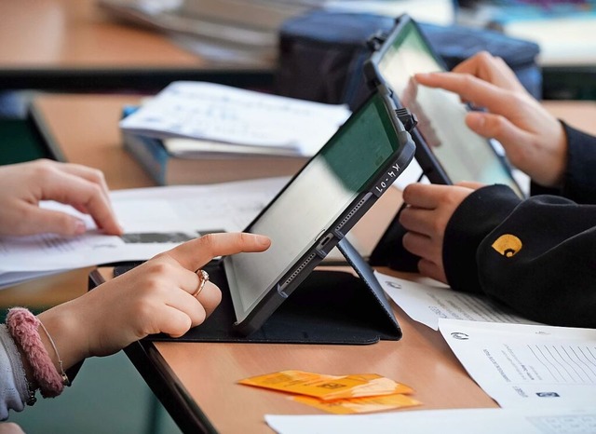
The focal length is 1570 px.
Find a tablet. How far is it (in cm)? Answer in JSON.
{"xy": [318, 208], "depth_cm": 112.0}
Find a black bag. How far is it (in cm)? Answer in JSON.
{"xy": [345, 52], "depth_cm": 191.0}
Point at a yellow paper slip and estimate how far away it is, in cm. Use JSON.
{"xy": [328, 384], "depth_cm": 102.4}
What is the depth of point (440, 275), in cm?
124.6
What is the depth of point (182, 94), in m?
1.677
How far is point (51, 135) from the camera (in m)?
1.644
